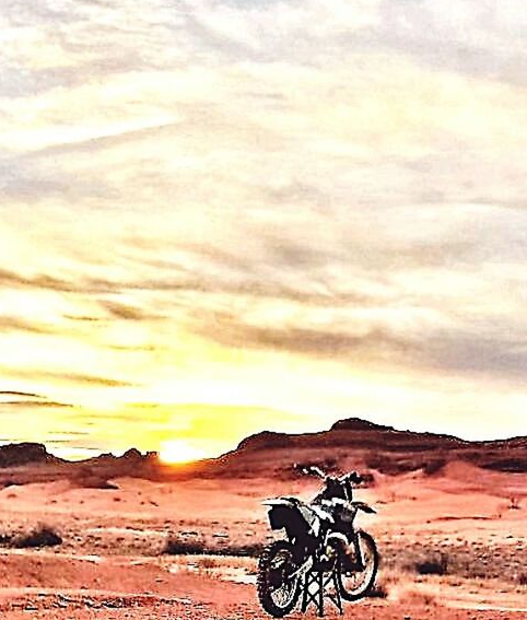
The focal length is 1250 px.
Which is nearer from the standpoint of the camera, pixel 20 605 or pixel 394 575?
pixel 20 605

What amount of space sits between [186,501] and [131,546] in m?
26.1

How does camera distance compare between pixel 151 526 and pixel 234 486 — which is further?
pixel 234 486

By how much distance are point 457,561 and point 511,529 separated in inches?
323

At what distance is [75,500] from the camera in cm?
6918

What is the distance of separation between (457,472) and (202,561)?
42962 millimetres

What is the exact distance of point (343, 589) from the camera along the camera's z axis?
1879 centimetres

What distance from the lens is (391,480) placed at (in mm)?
71693

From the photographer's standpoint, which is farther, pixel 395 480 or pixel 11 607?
pixel 395 480

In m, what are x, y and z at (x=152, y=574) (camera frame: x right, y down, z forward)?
(-2.08, 4.97, 23.22)

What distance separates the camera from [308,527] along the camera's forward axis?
58.1ft

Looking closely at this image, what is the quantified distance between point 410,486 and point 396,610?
49.0 meters

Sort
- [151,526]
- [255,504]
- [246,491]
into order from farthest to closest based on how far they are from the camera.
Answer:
[246,491] → [255,504] → [151,526]

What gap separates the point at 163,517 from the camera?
53.7 metres

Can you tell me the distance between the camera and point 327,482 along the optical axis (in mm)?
18393

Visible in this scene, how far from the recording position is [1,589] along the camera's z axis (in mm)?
19000

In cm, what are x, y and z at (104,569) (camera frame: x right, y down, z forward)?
(-316, 516, 2457)

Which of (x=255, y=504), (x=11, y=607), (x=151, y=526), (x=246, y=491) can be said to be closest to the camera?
(x=11, y=607)

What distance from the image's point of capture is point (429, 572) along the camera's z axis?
29.8 m

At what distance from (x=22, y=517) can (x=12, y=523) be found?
18.8 ft

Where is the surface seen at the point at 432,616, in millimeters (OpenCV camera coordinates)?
(2323, 4222, 17195)

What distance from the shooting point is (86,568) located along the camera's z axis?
79.7ft

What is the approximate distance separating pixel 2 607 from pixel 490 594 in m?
12.1
